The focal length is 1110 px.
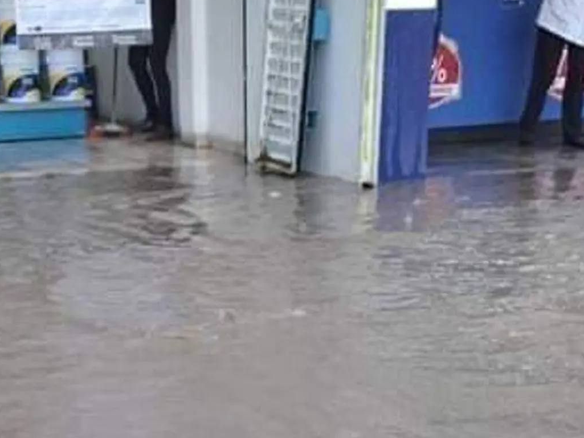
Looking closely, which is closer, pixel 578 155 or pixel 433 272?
pixel 433 272

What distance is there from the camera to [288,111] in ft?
20.3

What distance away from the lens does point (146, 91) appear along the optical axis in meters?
7.41

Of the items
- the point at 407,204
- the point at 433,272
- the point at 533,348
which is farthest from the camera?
the point at 407,204

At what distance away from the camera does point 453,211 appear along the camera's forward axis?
5.50 meters

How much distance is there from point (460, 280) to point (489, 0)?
324 centimetres

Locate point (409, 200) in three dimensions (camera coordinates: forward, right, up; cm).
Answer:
(568, 60, 9)

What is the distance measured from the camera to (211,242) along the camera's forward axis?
488cm

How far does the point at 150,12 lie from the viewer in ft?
23.0

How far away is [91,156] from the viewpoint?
6.74m

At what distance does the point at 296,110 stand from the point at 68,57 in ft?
6.04

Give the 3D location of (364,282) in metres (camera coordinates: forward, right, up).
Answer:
(4.33, 0.28, -0.25)

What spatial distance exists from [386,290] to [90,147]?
10.8 ft

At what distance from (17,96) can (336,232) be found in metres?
2.92

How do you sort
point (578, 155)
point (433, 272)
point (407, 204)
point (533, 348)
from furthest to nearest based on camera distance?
point (578, 155) > point (407, 204) > point (433, 272) > point (533, 348)

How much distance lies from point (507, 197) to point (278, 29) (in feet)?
5.21

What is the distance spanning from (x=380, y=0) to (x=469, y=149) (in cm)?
191

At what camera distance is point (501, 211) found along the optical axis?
5.49 m

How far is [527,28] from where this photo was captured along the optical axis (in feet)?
23.9

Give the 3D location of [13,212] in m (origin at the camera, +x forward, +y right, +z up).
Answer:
(5.39, -1.32, 0.03)

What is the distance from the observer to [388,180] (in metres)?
6.05

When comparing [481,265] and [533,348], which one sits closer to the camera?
[533,348]

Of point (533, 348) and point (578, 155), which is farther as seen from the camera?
point (578, 155)
